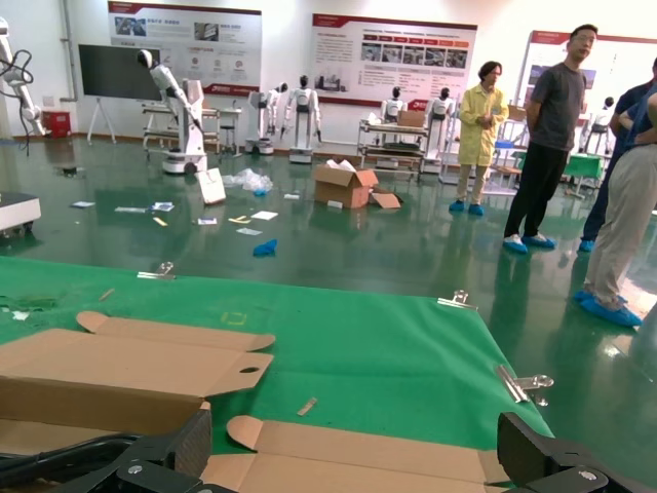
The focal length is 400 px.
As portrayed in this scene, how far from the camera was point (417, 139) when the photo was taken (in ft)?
21.46

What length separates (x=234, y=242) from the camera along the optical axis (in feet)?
10.53

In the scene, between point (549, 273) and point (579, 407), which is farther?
point (549, 273)

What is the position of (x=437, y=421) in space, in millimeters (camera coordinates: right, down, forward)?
(130, 210, 487)

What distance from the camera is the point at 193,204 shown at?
13.537 feet

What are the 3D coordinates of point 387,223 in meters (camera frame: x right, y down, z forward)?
(0.583, -0.266, 4.143)

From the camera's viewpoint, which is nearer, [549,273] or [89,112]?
[549,273]

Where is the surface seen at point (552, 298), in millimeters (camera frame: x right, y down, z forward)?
(1519, 336, 2733)

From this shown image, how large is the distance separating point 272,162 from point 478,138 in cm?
347.4

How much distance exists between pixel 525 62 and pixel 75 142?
7451 millimetres

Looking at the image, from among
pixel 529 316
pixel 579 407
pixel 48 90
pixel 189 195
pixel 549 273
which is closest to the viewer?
pixel 579 407

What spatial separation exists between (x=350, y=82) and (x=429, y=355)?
638.8 centimetres

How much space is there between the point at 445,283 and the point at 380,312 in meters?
2.19

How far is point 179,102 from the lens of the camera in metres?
5.24

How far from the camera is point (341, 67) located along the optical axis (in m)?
6.29

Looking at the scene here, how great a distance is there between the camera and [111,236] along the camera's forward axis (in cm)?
306.0

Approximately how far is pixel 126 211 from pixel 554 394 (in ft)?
11.90

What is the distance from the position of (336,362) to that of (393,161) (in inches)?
251.47

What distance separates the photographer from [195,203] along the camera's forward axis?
13.703 ft

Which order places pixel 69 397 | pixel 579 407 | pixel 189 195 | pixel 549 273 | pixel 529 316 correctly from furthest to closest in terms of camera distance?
pixel 189 195
pixel 549 273
pixel 529 316
pixel 579 407
pixel 69 397

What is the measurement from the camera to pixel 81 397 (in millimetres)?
422

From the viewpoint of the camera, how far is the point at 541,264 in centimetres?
336.7

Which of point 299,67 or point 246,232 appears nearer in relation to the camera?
point 246,232
